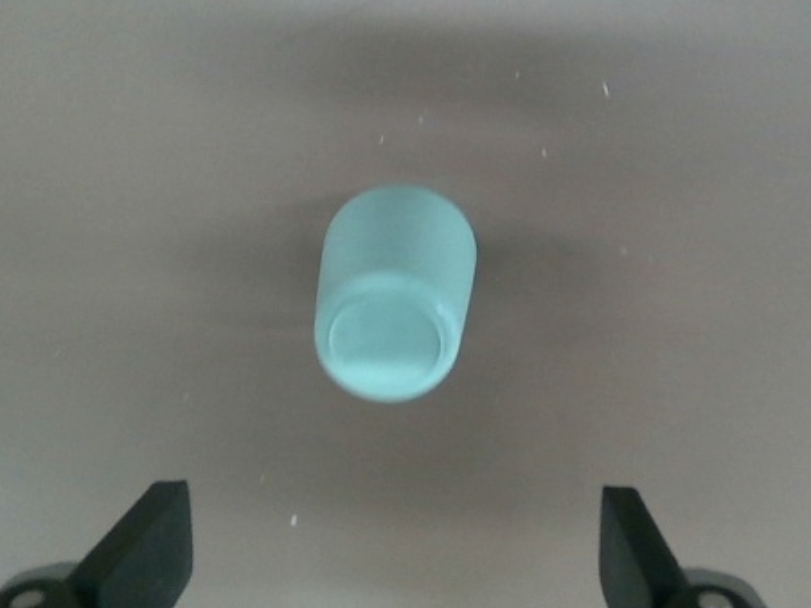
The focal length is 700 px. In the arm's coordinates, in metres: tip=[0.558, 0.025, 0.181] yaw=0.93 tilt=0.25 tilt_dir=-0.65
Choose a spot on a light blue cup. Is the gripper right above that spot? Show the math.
Light blue cup: pixel (398, 263)
Spot straight below the gripper: (416, 310)
Error right in the image ≈ -0.007 m
Error up in the image ≈ 0.012 m
Image right, in the arm's axes = (cos(yaw), sin(yaw)) = (cos(0.93), sin(0.93)) = (0.598, 0.802)
Image up, in the arm's axes = (-sin(yaw), cos(yaw)) = (-0.802, 0.598)
Move = error right × image right + error up × image up = -0.007 × (0.598, 0.802) + 0.012 × (-0.802, 0.598) = (-0.014, 0.002) m
New position = tip + move = (0.558, 0.025) + (-0.014, 0.002) = (0.544, 0.027) m
Distance to move = √((-0.014)² + 0.002²) = 0.014 m
Lined up (within 0.02 m)? 0.014 < 0.02, so yes
